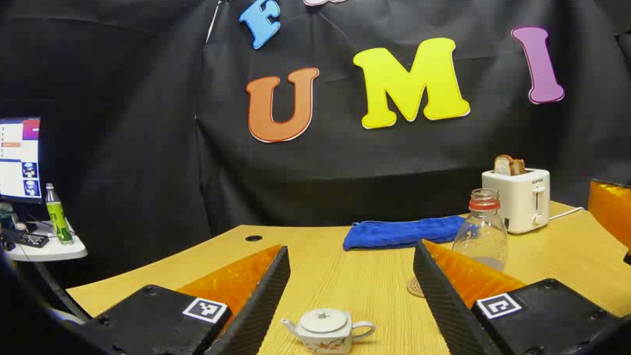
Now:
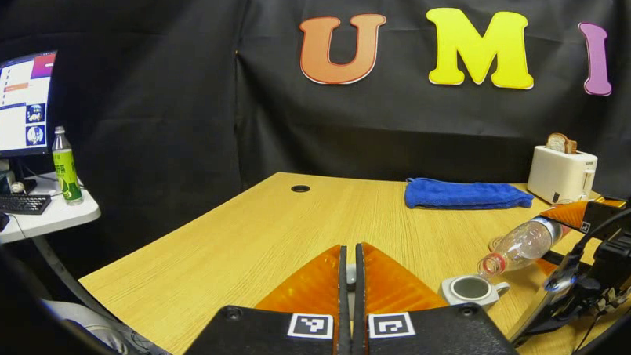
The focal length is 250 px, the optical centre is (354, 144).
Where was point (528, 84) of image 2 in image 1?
[464, 110]
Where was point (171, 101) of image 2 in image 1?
[142, 164]
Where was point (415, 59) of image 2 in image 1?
[349, 107]
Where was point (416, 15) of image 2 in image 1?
[345, 61]
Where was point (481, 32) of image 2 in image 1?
[408, 67]
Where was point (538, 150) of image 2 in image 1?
[484, 176]
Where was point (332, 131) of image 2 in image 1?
[283, 184]
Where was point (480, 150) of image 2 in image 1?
[424, 186]
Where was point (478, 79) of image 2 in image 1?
[410, 116]
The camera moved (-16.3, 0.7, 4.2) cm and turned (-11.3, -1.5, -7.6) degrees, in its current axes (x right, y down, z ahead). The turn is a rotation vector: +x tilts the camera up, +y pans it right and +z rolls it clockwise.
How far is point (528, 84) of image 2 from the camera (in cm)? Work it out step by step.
Same point in image 1: (464, 110)
Lens distortion: too large to triangulate
Depth by eye ≈ 61.1 cm
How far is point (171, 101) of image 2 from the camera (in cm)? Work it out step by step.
Same point in image 1: (142, 164)
Lens distortion: too large to triangulate
Depth by eye ≈ 63.9 cm
